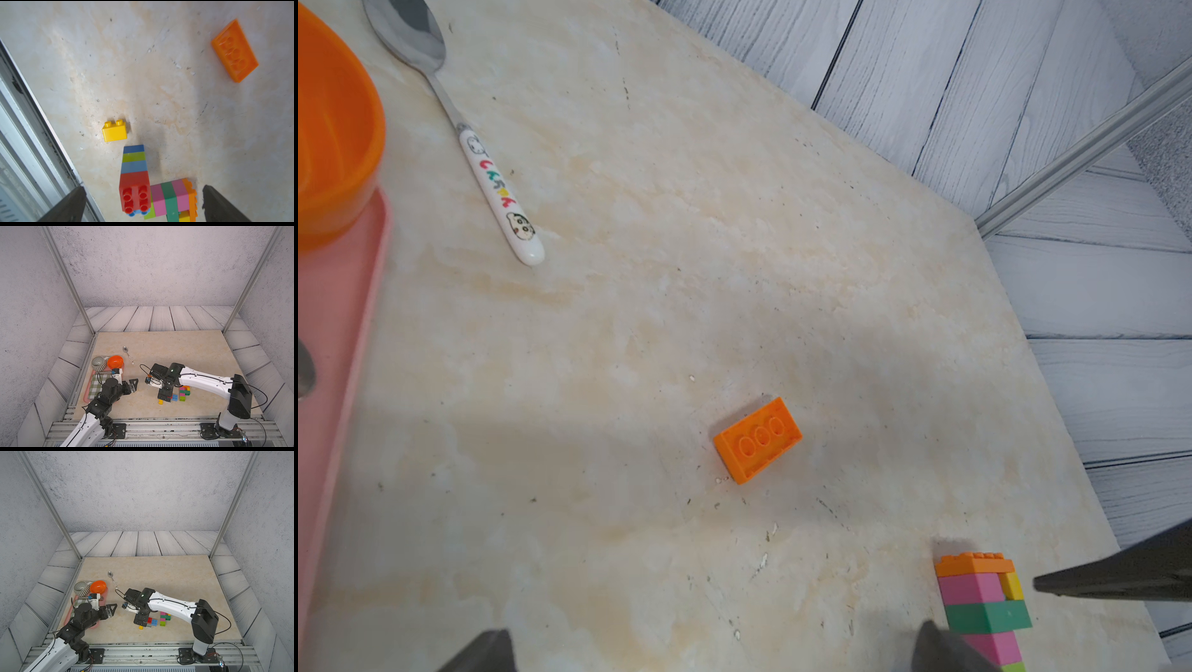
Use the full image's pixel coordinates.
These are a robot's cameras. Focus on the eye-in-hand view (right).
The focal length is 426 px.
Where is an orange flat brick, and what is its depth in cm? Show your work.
Position in the image: (758, 441)
Edges: (744, 416), (772, 462)
Apparent size = √((772 − 744)² + (462 − 416)²) = 54 px
True size ≈ 3.3 cm
Distance from the camera = focal length × true size ÷ apparent size = 426 × 3.3 ÷ 54 = 26.0 cm
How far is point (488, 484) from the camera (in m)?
0.189
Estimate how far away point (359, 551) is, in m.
0.157
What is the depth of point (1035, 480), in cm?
50.3
